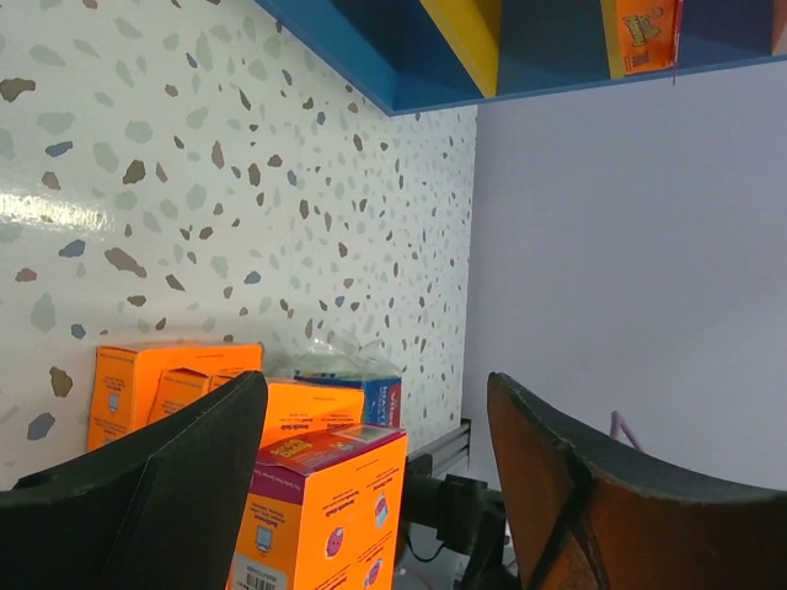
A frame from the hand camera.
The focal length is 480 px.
Q1. The gripper tips — how far from the orange pack at column 321, row 516? Answer in a sentence.
A1. The orange pack at column 321, row 516 sits 11.7 cm from the gripper's fingertips.

